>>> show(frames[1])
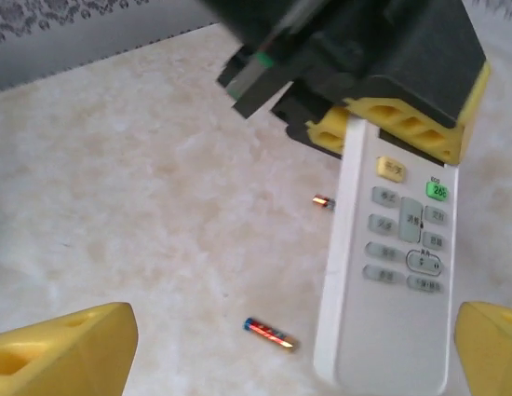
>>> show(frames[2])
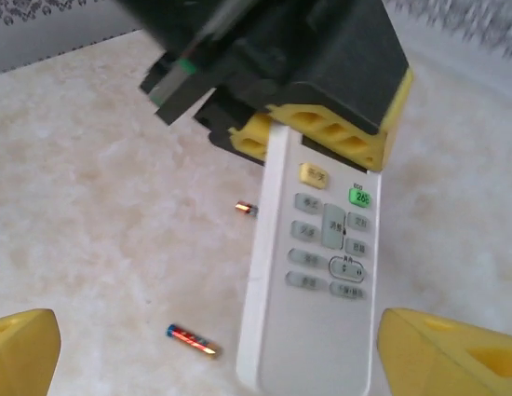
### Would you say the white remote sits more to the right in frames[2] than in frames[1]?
no

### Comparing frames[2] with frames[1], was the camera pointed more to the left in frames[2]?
no

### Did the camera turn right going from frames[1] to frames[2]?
yes

